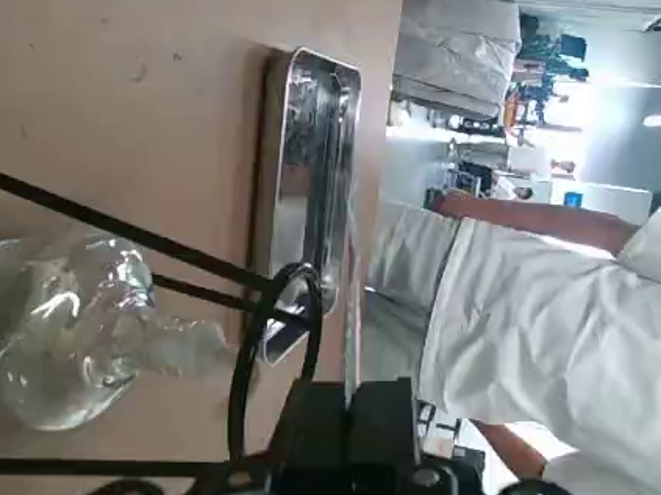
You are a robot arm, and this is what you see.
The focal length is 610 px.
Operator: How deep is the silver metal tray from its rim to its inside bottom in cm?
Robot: 2.1 cm
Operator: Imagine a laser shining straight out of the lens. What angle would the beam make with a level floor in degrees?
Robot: 16°
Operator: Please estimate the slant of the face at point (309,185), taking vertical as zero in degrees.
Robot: 90°
